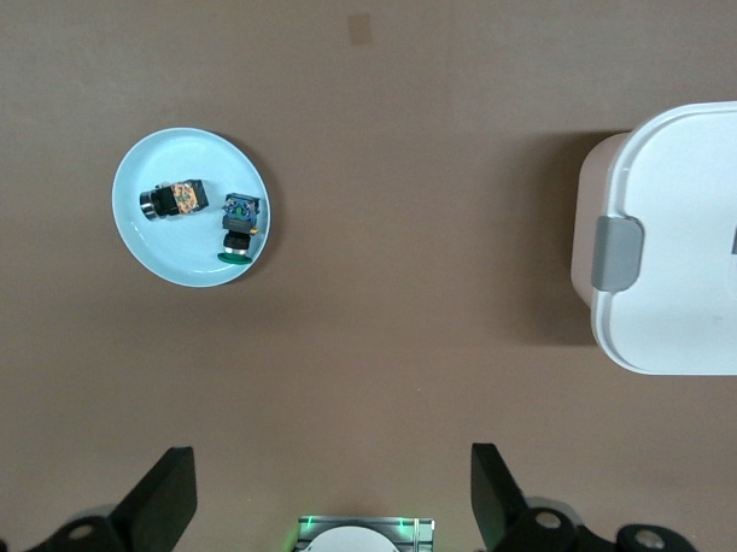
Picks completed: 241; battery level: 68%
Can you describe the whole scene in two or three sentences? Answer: A plain brown surface is seen from above, with a light blue plate on the left holding two small dark parts that look like electronic or camera components. On the right, partly out of frame, is a pale container with a white lid and a grey latch. Two dark gripper fingers reach in from the bottom corners, with part of a pale round object and a dark panel between them.
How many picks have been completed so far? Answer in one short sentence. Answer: 241 picks have been completed so far.
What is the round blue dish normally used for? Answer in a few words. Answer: Holding or serving food
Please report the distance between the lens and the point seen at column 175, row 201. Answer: 52.0 centimetres
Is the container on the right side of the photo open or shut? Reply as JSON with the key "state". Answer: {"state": "shut"}
